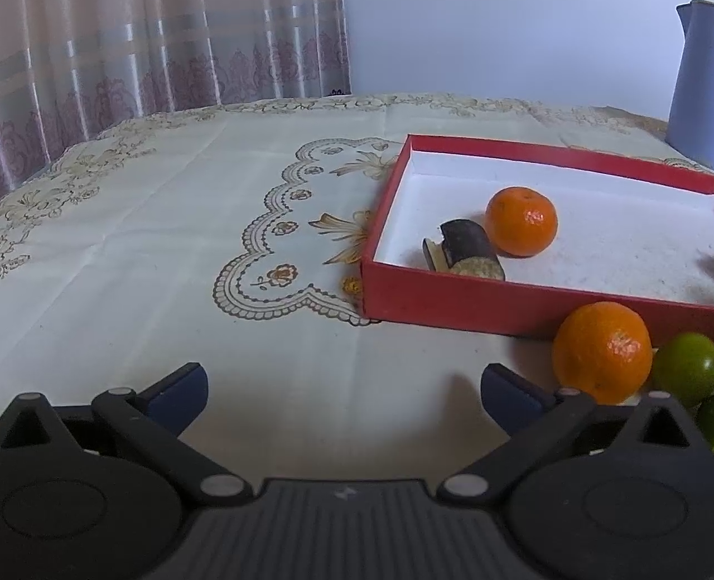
farthest of pixel (46, 159) and the tray at (468, 300):
Pixel (46, 159).
point-to-point distance pixel (159, 346)–the tray at (468, 300):
5.9 in.
farther one between pixel (159, 346) and pixel (322, 11):
Pixel (322, 11).
extra camera distance pixel (133, 128) compared to pixel (420, 333):
13.3 in.
camera-to-pixel (65, 73) distance:
22.8 in.
pixel (159, 359) distance from viewpoint:
7.2 in.
